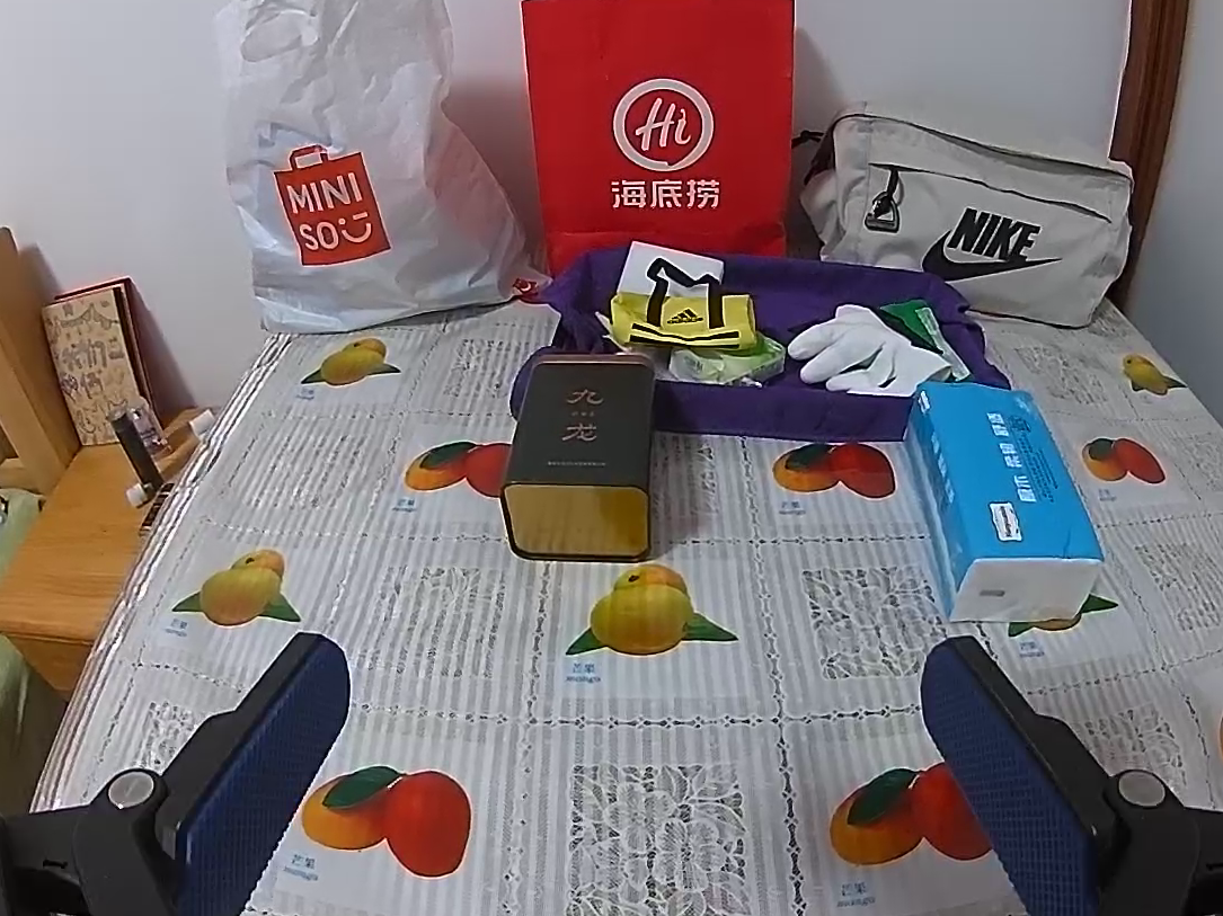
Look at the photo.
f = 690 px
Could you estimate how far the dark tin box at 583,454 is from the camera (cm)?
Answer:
37.2
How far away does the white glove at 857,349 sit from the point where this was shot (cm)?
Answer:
50.3
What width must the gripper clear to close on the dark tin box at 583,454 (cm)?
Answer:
7.7
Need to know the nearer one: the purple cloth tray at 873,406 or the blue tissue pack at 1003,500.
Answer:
blue tissue pack
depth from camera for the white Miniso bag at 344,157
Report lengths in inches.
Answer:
18.2
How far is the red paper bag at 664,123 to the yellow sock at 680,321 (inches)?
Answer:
7.3
